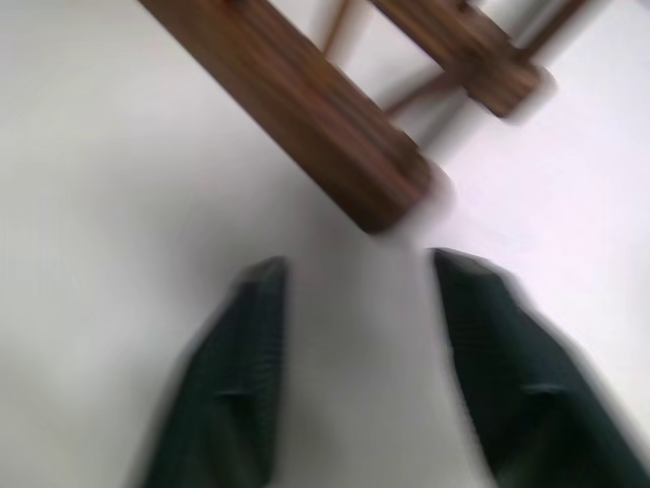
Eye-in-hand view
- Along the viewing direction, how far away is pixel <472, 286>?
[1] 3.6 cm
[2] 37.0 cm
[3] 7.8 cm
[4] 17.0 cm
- [3]
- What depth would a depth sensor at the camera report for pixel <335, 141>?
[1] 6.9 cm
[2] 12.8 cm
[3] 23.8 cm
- [2]
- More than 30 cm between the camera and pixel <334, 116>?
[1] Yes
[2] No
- [2]
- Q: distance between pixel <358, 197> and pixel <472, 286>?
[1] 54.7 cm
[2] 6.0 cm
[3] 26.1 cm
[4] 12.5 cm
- [2]
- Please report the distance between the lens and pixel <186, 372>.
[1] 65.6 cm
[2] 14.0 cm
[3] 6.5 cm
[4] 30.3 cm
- [3]
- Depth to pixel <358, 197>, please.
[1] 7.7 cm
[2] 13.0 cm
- [2]
